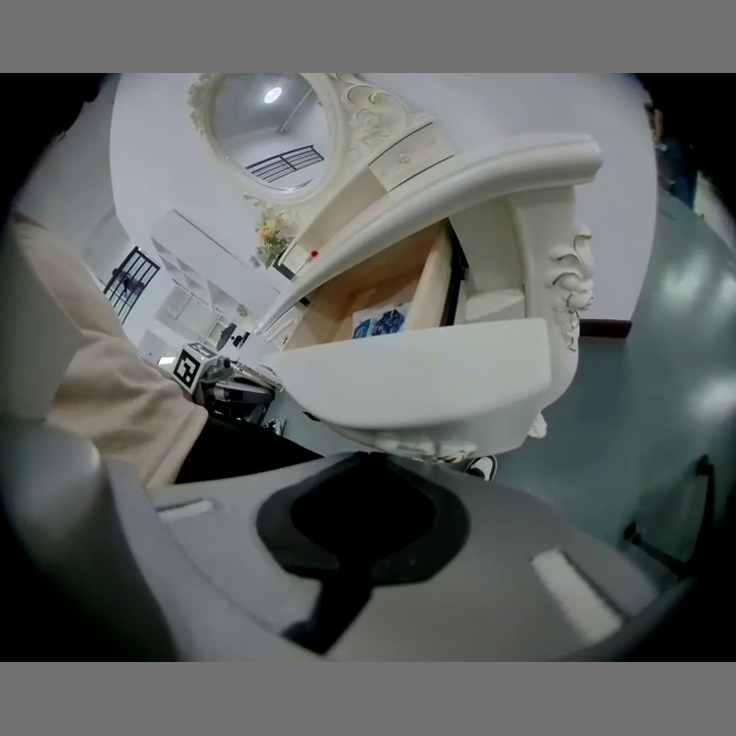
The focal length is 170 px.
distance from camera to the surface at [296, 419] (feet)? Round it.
5 feet.
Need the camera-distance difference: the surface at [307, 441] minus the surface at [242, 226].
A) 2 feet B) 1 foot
A
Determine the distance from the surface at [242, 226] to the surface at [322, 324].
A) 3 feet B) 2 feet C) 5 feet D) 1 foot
A
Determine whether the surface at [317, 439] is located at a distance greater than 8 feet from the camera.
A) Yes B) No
B
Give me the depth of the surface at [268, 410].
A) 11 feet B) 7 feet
B
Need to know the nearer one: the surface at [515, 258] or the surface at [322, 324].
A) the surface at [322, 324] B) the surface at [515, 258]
B
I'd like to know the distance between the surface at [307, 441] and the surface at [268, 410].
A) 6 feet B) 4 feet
B
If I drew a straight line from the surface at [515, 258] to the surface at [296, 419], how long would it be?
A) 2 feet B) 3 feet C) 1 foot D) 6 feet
D
